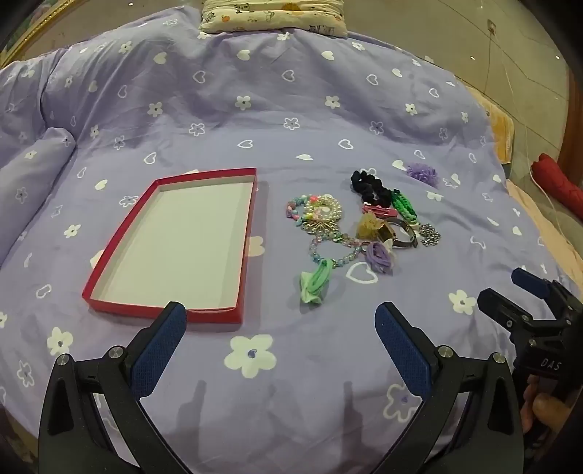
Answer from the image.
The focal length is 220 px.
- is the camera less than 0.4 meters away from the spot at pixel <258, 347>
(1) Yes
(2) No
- 1
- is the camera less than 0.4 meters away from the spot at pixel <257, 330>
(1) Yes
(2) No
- 1
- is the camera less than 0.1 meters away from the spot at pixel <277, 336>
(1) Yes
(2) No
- 2
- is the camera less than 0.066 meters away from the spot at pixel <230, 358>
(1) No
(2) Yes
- 1
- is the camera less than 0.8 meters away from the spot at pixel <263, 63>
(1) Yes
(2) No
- 1
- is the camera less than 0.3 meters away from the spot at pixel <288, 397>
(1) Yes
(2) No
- 1
